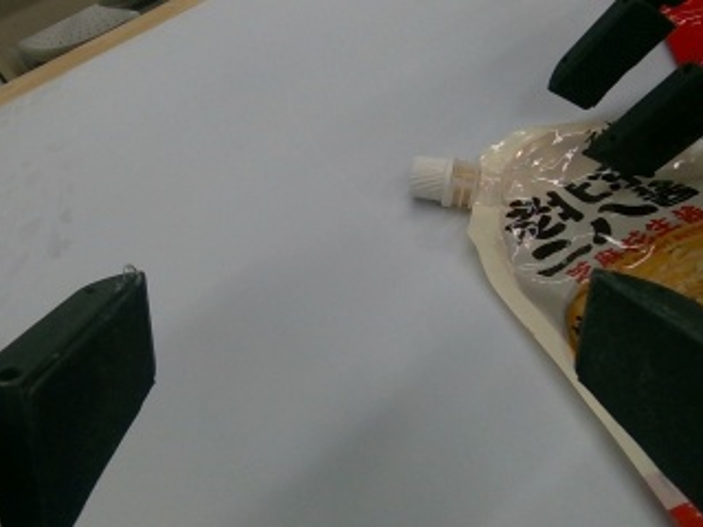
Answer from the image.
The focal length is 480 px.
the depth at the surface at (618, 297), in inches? 3.3 inches
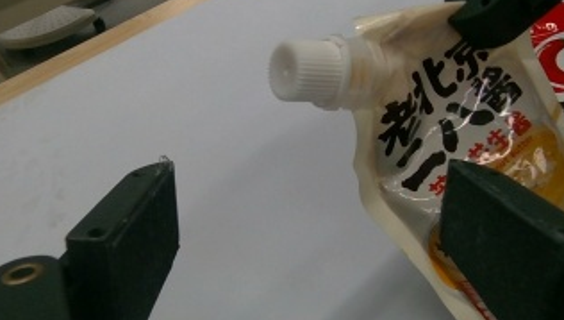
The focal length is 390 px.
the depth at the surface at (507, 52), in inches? 5.6 inches
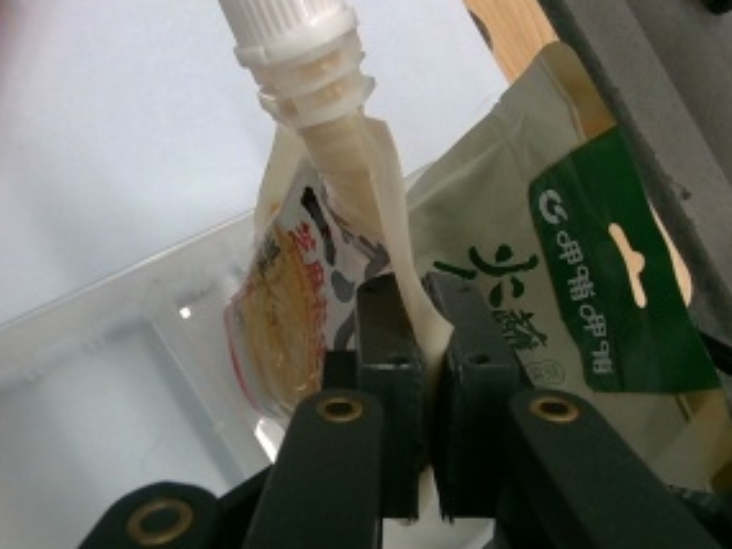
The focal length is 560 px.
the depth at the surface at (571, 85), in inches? 6.1 inches
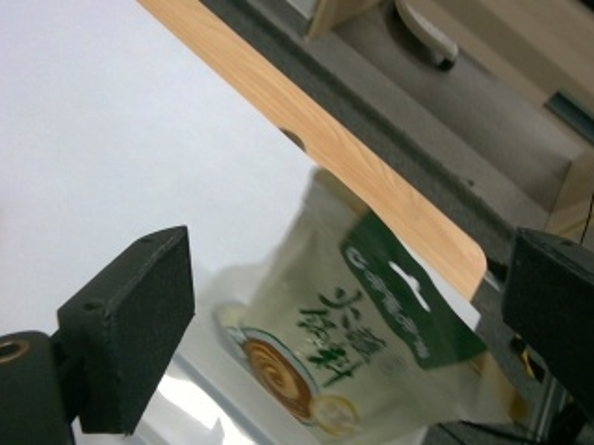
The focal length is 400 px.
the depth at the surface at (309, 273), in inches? 8.8 inches
